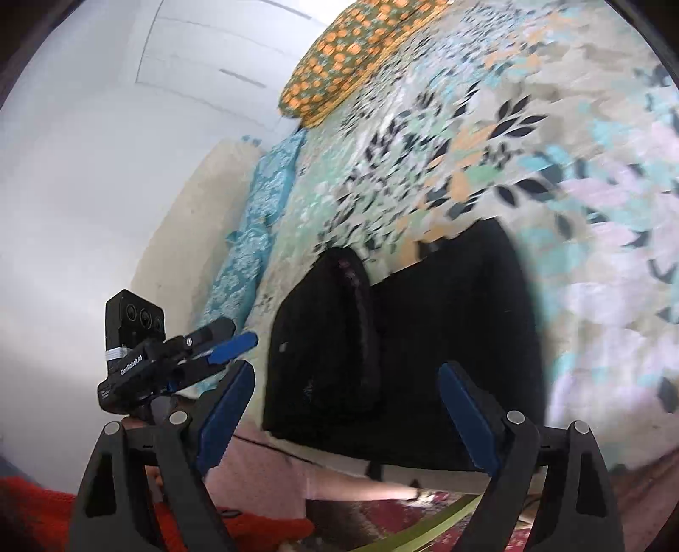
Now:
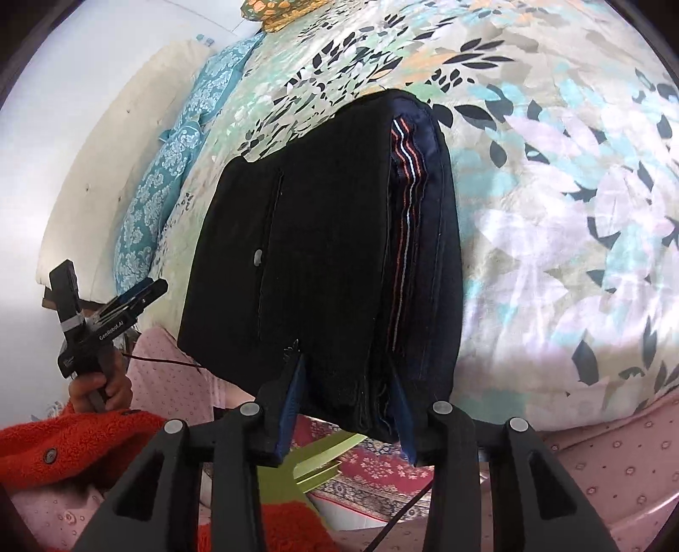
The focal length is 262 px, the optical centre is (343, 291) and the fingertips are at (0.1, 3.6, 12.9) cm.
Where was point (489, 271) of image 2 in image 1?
[579, 342]
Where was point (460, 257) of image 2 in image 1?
[549, 335]
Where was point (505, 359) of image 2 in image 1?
[601, 415]
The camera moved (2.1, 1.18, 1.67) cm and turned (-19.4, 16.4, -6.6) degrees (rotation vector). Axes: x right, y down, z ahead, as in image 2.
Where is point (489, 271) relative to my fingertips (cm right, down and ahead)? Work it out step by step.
Match in image 1: (579, 342)
Lens distortion: too large to triangulate
Estimated depth ≈ 12.1 cm
Right of the camera ≈ 7.6 cm
Down from the camera ≈ -1.1 cm
From the fingertips = (right, down, depth) − fingertips = (7.6, -1.1, 12.1) − (0.1, 3.6, 12.9) = (7.5, -4.7, -0.8) cm
Would the fingertips close on that exact spot? no
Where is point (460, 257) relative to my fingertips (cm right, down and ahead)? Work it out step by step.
Match in image 1: (549, 335)
Lens distortion: too large to triangulate
Estimated depth ≈ 12.6 cm
Right of the camera ≈ 6.1 cm
Down from the camera ≈ -1.8 cm
From the fingertips = (right, down, depth) − fingertips = (6.1, -1.8, 12.6) − (0.1, 3.6, 12.9) = (6.0, -5.4, -0.3) cm
Would the fingertips close on that exact spot? no
